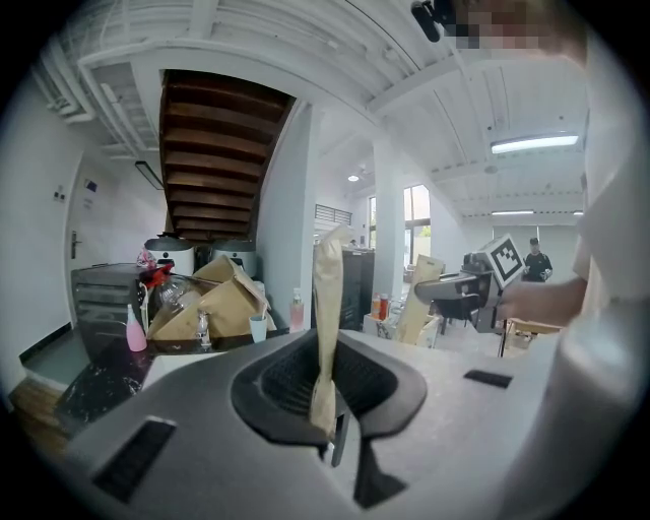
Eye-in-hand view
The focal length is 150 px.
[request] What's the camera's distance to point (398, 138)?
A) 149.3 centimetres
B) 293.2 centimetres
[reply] A
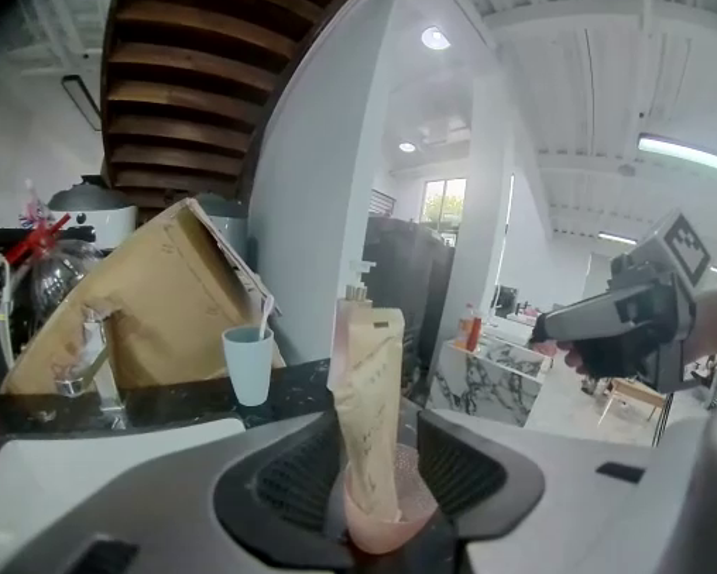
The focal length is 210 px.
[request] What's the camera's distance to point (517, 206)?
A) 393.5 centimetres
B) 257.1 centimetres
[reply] A
